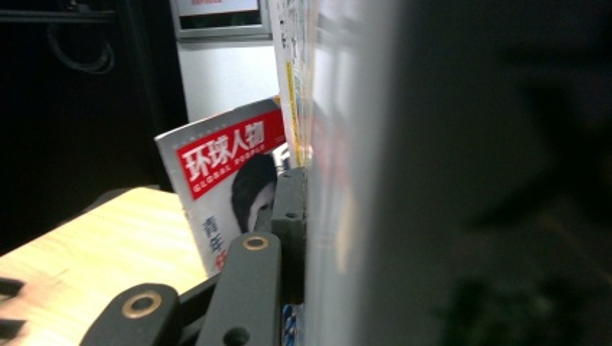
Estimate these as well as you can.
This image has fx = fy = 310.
Of pixel (74, 228) and pixel (184, 43), the lower depth value goes to pixel (74, 228).
Comparing pixel (126, 69) and pixel (244, 129), the smaller distance from the camera belongs to pixel (244, 129).
Pixel (220, 107) is at a depth of 1.8 m.
Pixel (160, 169) lies at roughly 1.8 m from the camera.
